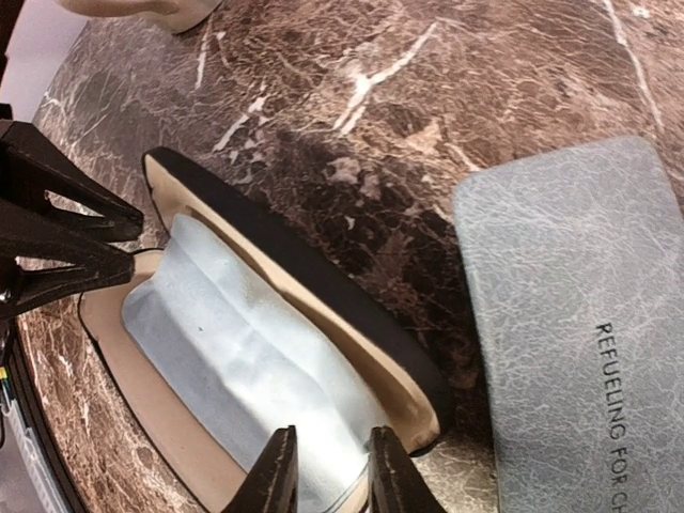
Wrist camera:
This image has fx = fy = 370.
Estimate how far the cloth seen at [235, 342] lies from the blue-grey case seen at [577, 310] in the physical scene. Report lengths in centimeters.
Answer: Approx. 12.2 centimeters.
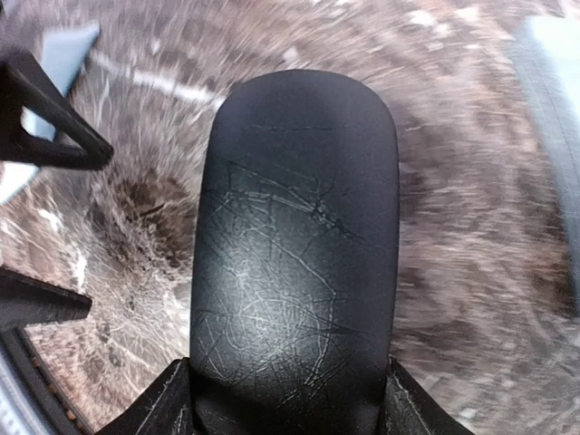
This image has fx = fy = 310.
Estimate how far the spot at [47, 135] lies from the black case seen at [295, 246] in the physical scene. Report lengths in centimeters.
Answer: Approx. 21.0 centimeters.
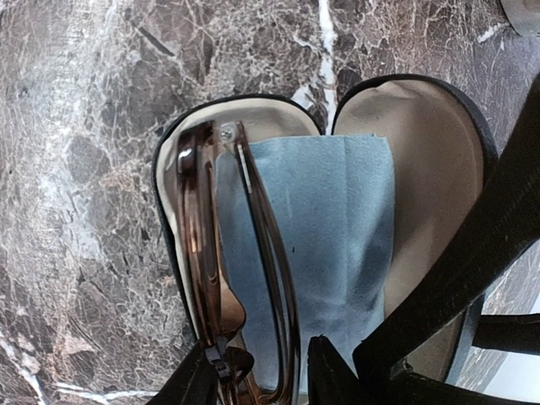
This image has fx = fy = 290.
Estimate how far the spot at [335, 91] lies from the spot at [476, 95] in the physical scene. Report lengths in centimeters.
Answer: Approx. 11.4 centimeters.
